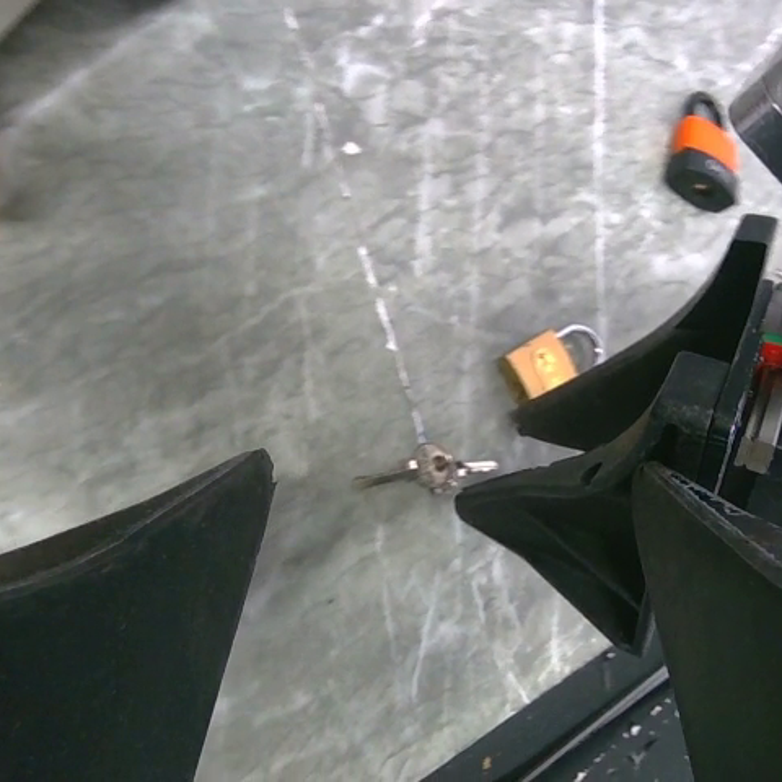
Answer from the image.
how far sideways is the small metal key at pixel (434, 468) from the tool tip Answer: 1.3 cm left.
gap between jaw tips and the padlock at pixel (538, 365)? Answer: 15.1 cm.
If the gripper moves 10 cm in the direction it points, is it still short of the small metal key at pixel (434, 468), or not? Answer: No.
